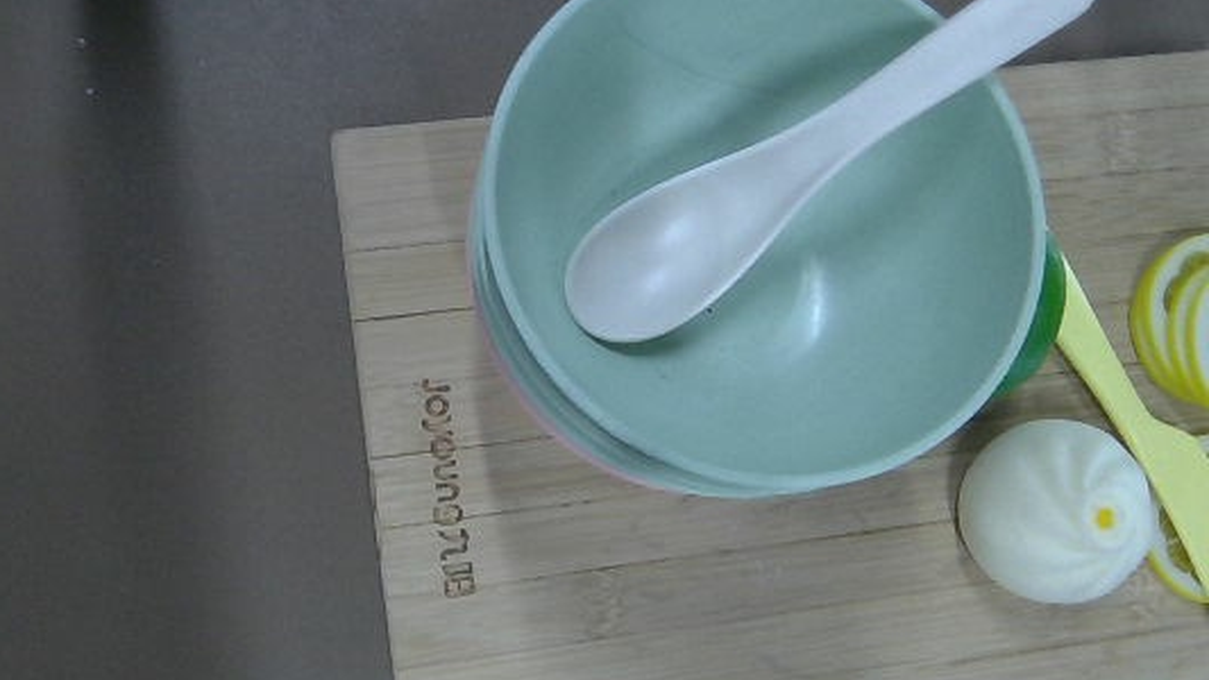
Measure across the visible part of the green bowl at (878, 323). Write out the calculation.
True size ≈ 13.4 cm
Edges: (567, 3), (952, 432)
Size in pixels = √((952 - 567)² + (432 - 3)²) = 576 px
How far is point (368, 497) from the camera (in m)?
0.344
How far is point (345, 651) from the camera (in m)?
0.340
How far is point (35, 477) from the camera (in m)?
0.336
